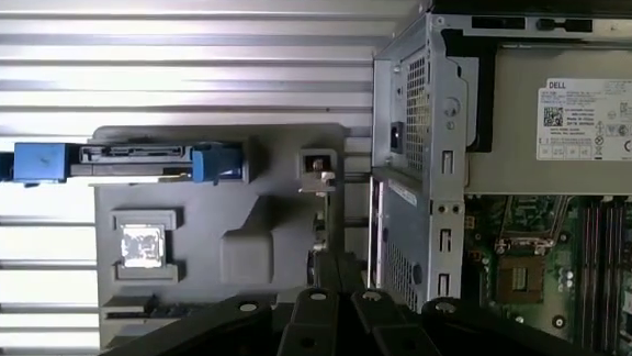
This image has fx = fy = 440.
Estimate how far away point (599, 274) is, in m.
0.369
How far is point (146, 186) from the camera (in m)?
0.369
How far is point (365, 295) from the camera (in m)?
0.119
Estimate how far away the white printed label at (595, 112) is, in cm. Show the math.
Real size ≈ 4.2 cm
Edges: (595, 159), (596, 79)
Apparent size = √((596 - 595)² + (159 - 79)²) = 80 px
Distance = focal length × real size / apparent size = 440 × 4.2 / 80 = 23.1 cm
